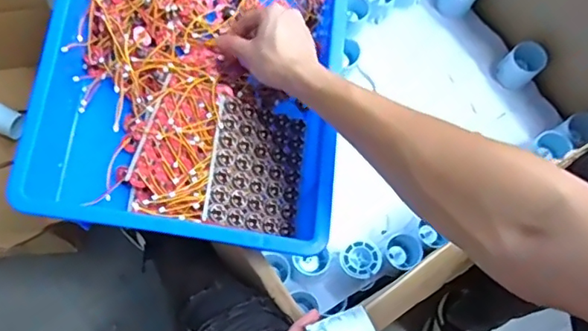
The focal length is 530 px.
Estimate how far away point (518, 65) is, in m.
0.791
